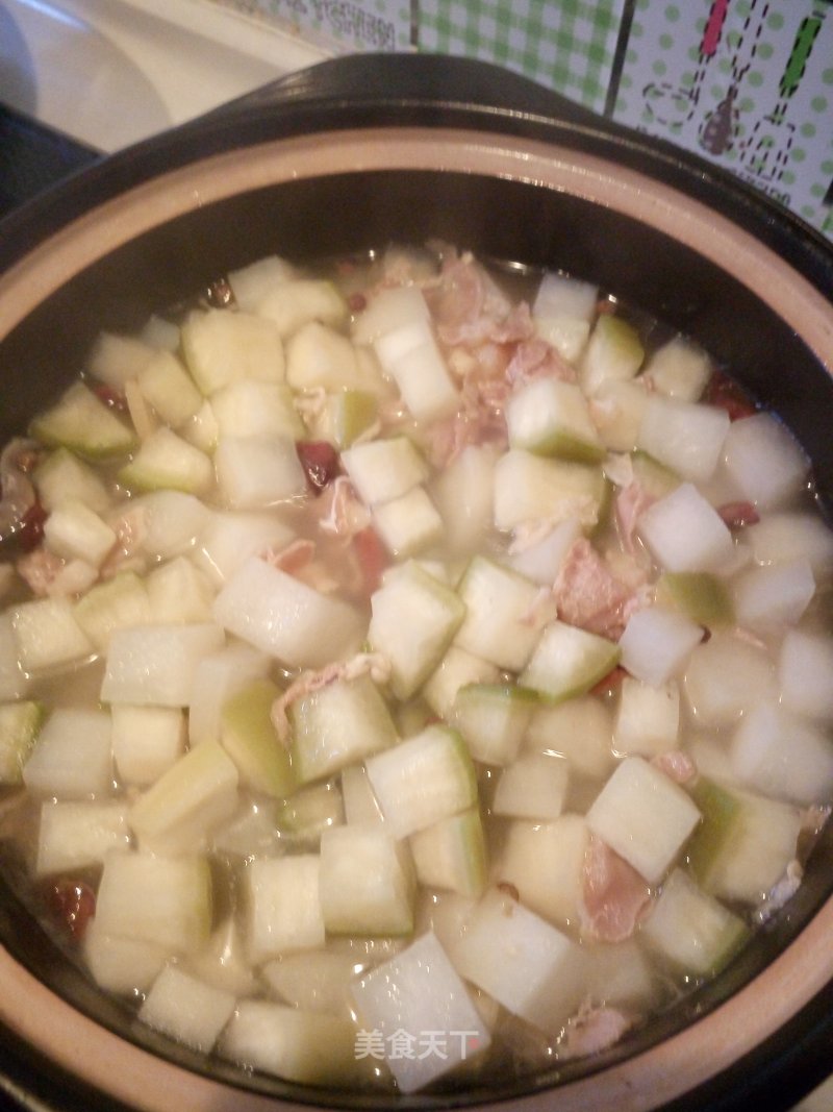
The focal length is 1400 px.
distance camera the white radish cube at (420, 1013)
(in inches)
12.9
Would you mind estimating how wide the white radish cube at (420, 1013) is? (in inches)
1.0
